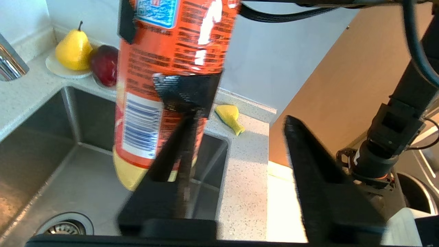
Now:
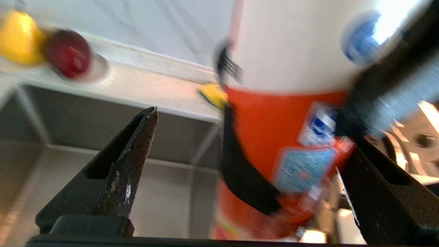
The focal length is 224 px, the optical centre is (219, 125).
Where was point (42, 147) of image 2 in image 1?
[73, 144]
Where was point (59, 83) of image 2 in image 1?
[96, 88]
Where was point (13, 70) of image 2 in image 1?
[65, 75]
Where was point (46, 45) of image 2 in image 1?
[93, 57]
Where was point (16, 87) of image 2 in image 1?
[64, 88]
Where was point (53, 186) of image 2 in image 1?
[74, 178]
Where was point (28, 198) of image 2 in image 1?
[52, 185]
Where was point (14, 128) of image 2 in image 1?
[55, 121]
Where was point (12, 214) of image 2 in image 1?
[36, 196]
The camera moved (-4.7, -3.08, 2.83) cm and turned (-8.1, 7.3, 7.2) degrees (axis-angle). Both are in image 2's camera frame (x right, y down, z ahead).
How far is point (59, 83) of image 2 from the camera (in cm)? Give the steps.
Match in image 1: (96, 88)
Lens distortion: small
Corrected for the turn = (96, 88) rotated by (8.1, -7.3, -7.2) degrees = (45, 70)
Disparity in x = 45 - 59 = -14 px
Pixels from centre = 45 - 219 = -174 px
Depth = (focal length * move right - pixels from centre * move ahead) / disparity = (224 * (-4.7) - (-174) * 2.83) / (-14) = (-1052.8 - (-492.42)) / (-14) = -560.38 / (-14) = 40.0 cm
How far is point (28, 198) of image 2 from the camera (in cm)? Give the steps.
Match in image 1: (52, 185)
Lens distortion: small
Corrected for the turn = (52, 185) rotated by (8.1, -7.3, -7.2) degrees = (18, 180)
Disparity in y = 180 - 198 = -18 px
Pixels from centre = 180 - 125 = 55 px
Depth = (focal length * move down - pixels from centre * move ahead) / disparity = (224 * (-3.08) - 55 * 2.83) / (-18) = (-689.92 - 155.65) / (-18) = -845.57 / (-18) = 47.0 cm
